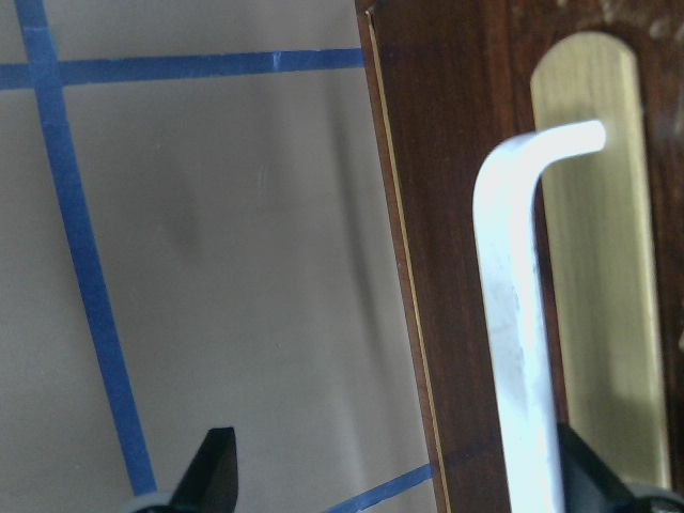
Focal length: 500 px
need the TCP aimed at the drawer at x=449, y=267, camera frame up or down? up
How far laterally do the gripper fingers have to travel to be aligned with the brass-yellow plate at x=599, y=277? Report lengths in inches. Count right as positive. +2.5
What is the depth gap between the gripper fingertips and the drawer at x=449, y=267, along the approach direction only? Report lengths in inches. 3.2
Quick one: is the drawer at x=449, y=267 leftward of the tool tip? Yes or no? No.
Range to the brass-yellow plate at x=599, y=277? Report lengths in inches. 5.9
